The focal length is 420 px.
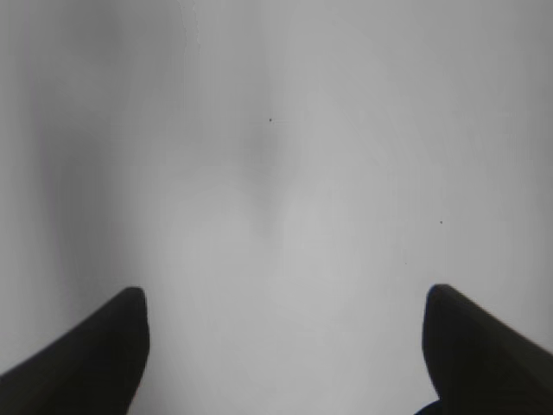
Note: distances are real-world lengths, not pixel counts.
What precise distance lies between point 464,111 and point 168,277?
0.714 feet

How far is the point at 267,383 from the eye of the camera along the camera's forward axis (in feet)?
0.945

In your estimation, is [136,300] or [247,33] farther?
[247,33]

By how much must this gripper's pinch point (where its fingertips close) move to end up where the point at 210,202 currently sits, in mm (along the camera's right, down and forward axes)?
(-45, -29, 150)

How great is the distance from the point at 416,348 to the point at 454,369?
209mm

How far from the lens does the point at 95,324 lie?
9.6 centimetres

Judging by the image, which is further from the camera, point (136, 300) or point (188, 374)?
point (188, 374)

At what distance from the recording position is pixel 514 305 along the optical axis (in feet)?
0.967

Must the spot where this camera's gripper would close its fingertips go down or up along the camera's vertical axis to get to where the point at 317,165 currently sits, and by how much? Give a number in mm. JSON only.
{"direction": "up", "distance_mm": 53}

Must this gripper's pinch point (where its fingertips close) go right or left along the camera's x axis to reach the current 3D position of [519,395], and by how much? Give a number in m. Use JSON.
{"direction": "right", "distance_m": 0.041}

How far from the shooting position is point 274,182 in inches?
10.68

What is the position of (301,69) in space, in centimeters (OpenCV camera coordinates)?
(1.6, -7.7, 26.3)

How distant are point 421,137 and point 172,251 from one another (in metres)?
0.175

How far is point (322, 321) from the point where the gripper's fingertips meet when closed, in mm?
176

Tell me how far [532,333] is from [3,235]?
0.353 m

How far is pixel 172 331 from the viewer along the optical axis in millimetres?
278

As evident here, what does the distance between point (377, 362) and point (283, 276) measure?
90 mm

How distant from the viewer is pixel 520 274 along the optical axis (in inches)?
11.50

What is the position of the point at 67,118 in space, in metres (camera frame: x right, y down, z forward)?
(-0.125, -0.045, 0.256)

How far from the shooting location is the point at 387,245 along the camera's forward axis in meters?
0.282

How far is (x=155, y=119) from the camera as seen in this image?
0.854ft

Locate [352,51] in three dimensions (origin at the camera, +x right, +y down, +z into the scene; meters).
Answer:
(0.047, -0.088, 0.264)

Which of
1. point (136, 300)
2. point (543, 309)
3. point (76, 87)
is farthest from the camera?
point (543, 309)

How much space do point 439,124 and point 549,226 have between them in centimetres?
10.5

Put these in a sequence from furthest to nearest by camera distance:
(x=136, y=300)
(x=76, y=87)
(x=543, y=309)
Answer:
(x=543, y=309), (x=76, y=87), (x=136, y=300)

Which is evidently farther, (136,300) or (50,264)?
(50,264)

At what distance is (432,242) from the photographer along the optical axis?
285 millimetres
